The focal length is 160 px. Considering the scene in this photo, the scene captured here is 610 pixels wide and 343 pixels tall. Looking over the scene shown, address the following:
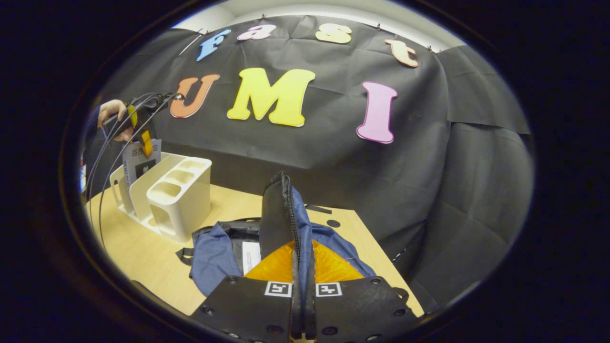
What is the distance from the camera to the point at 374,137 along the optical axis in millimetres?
528

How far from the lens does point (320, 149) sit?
595 mm

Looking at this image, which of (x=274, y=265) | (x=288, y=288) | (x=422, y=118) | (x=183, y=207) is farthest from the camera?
(x=422, y=118)

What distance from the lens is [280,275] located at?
0.08 m

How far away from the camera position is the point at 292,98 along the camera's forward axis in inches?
21.45

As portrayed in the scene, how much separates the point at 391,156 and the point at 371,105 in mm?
252

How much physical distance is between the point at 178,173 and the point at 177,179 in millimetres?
20

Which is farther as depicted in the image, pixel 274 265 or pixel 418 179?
pixel 418 179

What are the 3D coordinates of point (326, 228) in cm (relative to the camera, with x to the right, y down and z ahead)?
(7.2, 13.7, 42.3)

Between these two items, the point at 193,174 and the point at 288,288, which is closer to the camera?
the point at 288,288

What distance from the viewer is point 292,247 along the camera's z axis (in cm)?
12.2

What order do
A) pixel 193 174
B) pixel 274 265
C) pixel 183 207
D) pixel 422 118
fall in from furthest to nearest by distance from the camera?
pixel 422 118 → pixel 193 174 → pixel 183 207 → pixel 274 265

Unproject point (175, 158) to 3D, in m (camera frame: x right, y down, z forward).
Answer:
(-0.417, -0.103, 0.385)

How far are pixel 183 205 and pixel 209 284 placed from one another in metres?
0.21

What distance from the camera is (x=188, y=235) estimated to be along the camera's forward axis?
0.31 metres

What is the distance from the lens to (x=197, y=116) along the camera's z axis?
1.903 ft

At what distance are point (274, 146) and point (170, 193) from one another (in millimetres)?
439

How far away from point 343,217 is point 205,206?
54.3 cm

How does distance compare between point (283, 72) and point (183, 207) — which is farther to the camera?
point (283, 72)

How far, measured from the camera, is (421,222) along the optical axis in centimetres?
60.8

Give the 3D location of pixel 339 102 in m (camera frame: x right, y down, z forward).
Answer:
(0.153, -0.376, 0.526)

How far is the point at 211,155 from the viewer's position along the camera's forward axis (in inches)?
25.25

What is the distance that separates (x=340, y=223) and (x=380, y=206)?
22.1 cm
